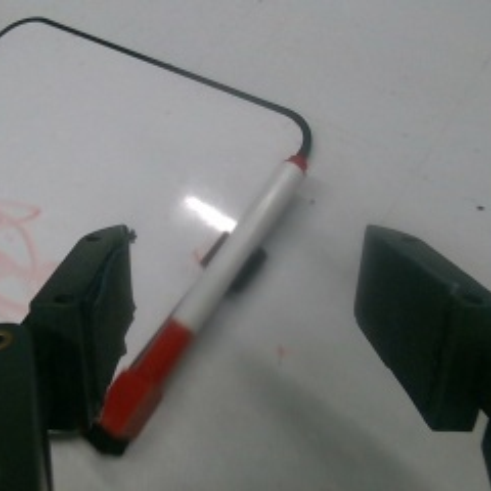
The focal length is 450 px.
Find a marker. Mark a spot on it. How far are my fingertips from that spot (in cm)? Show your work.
Where the fingertips would meet: pixel (244, 279), depth ≈ 11.2 cm
Marker: pixel (134, 395), depth ≈ 13.7 cm
Ahead = object depth - fingertip depth = 13.7 - 11.2 = 2.5 cm
Right of the fingertips ≈ -3.2 cm
Down from the fingertips ≈ 3.8 cm
Straight-line distance = √(ahead² + right² + down²) = √(2.5² + (-3.2)² + 3.8²) = 5.6 cm
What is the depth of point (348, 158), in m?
0.181
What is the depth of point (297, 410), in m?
0.137
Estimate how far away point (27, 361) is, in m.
0.065
